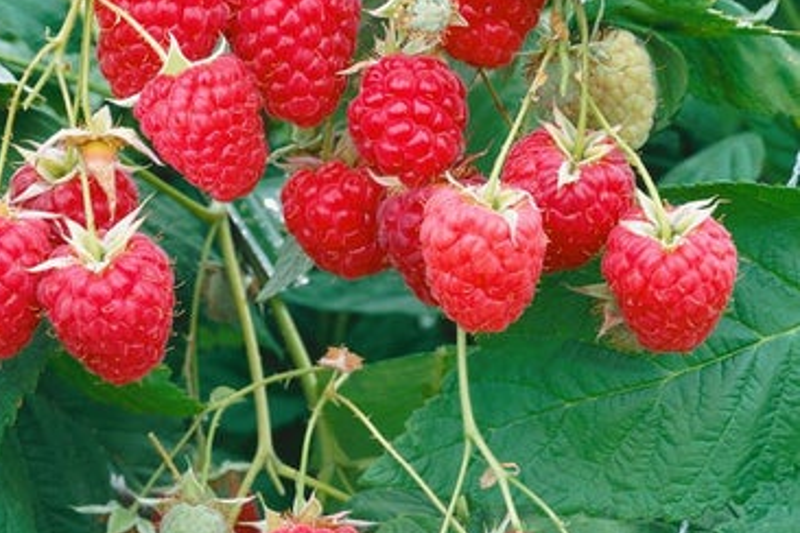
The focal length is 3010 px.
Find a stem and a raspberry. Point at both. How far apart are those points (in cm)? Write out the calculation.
Stem: pixel (477, 433), depth ≈ 48.2 cm
Raspberry: pixel (156, 3), depth ≈ 45.9 cm
Gap in the image plane ≈ 8.3 cm
Depth gap = 48.2 - 45.9 = 2.3 cm
Straight-line distance = √(gap in the image plane² + depth gap²) = √(8.3² + 2.3²) = 8.6 cm
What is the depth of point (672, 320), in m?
0.46
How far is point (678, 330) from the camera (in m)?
0.46
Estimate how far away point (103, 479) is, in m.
0.56
